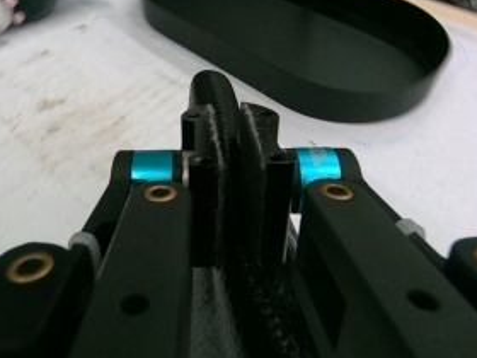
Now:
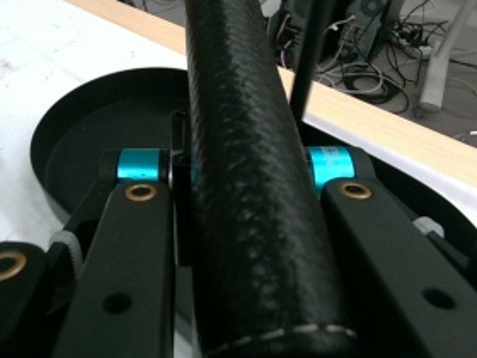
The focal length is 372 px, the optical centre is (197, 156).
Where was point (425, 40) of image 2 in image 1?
out of view
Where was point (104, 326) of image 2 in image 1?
on the gripper
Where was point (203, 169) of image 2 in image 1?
on the gripper
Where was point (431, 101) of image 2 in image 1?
hidden
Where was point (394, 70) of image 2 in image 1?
hidden
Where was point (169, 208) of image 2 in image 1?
on the gripper
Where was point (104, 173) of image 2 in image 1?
on the gripper
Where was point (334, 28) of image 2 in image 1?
out of view
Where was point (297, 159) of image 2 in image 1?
on the gripper
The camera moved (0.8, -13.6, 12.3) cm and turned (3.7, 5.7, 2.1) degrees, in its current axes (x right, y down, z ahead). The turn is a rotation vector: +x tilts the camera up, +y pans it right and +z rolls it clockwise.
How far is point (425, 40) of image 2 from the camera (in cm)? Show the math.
In image 1: out of view, so can't triangulate
Depth: about 160.4 cm
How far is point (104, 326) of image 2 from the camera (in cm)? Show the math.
In image 1: it moves with the camera, so can't triangulate
Depth: about 4.9 cm
